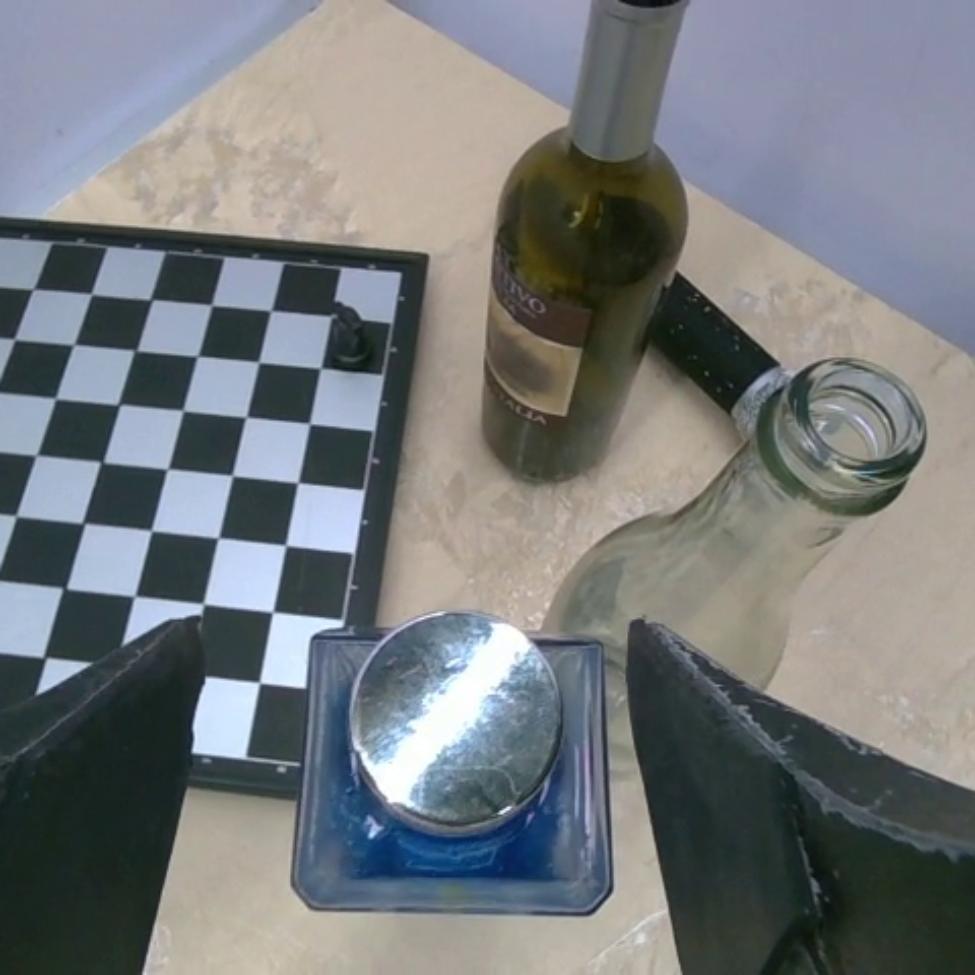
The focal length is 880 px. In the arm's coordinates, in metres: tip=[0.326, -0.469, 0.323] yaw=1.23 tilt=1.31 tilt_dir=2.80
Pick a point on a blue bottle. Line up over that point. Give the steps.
Blue bottle: at (456, 760)
Going straight down, the gripper lands at: (413, 638)
Gap right in the picture ≈ 0.008 m
Gap up in the picture ≈ -0.022 m
Picture right, in the arm's axes = (cos(yaw), sin(yaw)) = (cos(1.23), sin(1.23)) = (0.334, 0.942)
Picture up, in the arm's axes = (-sin(yaw), cos(yaw)) = (-0.942, 0.334)
Move = gap right * picture right + gap up * picture up = 0.008 * (0.334, 0.942) + (-0.022) * (-0.942, 0.334) = (0.023, 0.000) m
Target = tip + move = (0.326, -0.469) + (0.023, 0.000) = (0.349, -0.469) m
Distance to move = sqrt(0.023^2 + 0.000^2) = 0.023 m
Lined up to begin with (within 0.02 m)? 0.023 >= 0.02, so no
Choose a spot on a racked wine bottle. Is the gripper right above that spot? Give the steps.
Racked wine bottle: at (594, 193)
Going straight down, the gripper lands at: (413, 638)
Gap right in the picture ≈ 0.055 m
Gap up in the picture ≈ 0.186 m
Picture right, in the arm's axes = (cos(yaw), sin(yaw)) = (cos(1.23), sin(1.23)) = (0.334, 0.942)
Picture up, in the arm's axes = (-sin(yaw), cos(yaw)) = (-0.942, 0.334)
Move = gap right * picture right + gap up * picture up = 0.055 * (0.334, 0.942) + 0.186 * (-0.942, 0.334) = (-0.157, 0.114) m
Target = tip + move = (0.326, -0.469) + (-0.157, 0.114) = (0.169, -0.355) m
Distance to move = sqrt((-0.157)^2 + 0.114^2) = 0.194 m
Lined up (within 0.02 m)? 0.194 >= 0.02, so no
